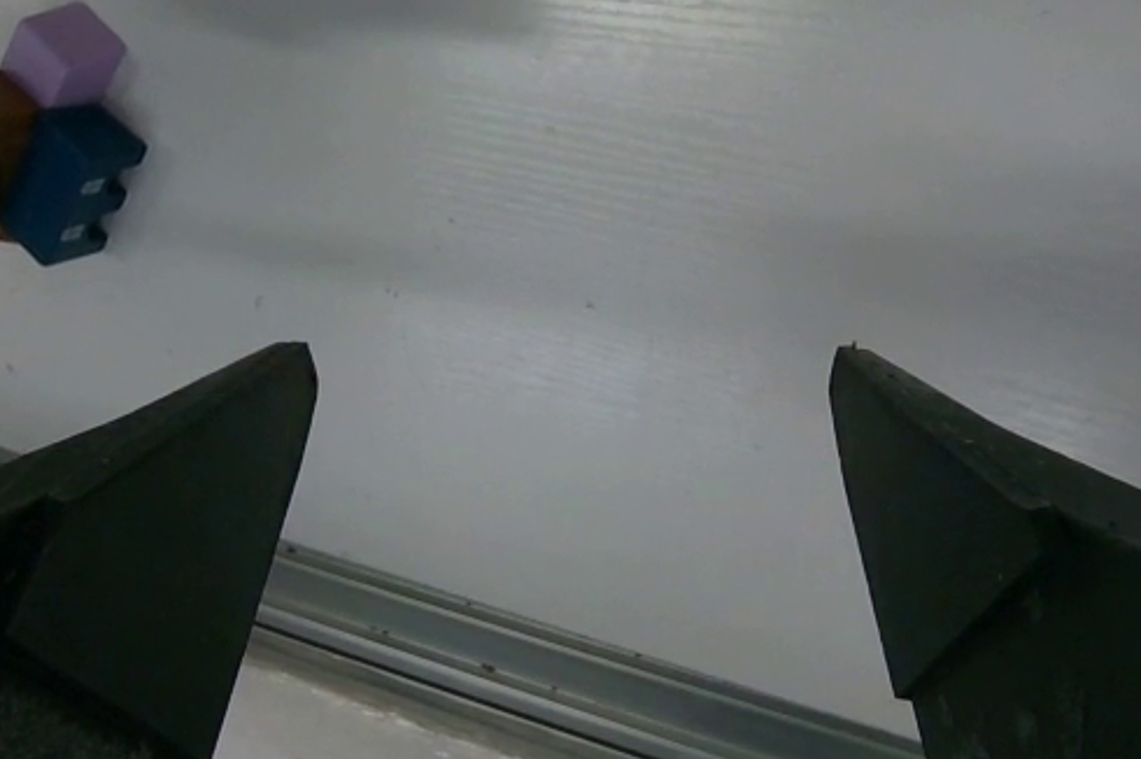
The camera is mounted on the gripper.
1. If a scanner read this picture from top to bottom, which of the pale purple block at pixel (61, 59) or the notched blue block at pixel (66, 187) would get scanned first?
the pale purple block
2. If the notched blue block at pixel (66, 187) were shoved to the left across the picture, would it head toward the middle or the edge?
the edge
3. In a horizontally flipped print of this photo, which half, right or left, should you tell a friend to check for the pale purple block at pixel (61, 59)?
right
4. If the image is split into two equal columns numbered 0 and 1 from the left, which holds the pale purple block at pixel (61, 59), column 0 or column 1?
column 0
